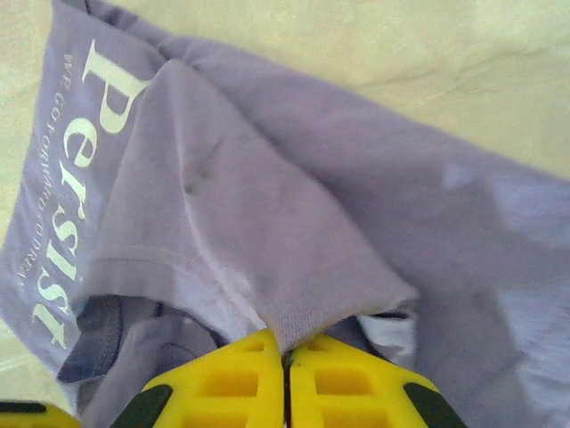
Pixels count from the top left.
Prompt: what depth is the shirt seen at column 268, row 205 at
(in millimetres)
Response: 125 millimetres

Prompt: closer to camera: pixel column 385, row 390 or pixel column 445, row 202?
Response: Pixel column 385, row 390

Prompt: Which is at a greater distance from the camera, pixel column 95, row 158 or pixel column 472, row 185?
Response: Pixel column 95, row 158

Prompt: Which is farther from the spot the photo was taken from, pixel column 302, row 20 or pixel column 404, row 116?
Response: Pixel column 302, row 20

Prompt: Could you work out the distance between pixel column 404, row 116 and the shirt seen at column 268, row 205? (in millimetres)
Response: 70 millimetres

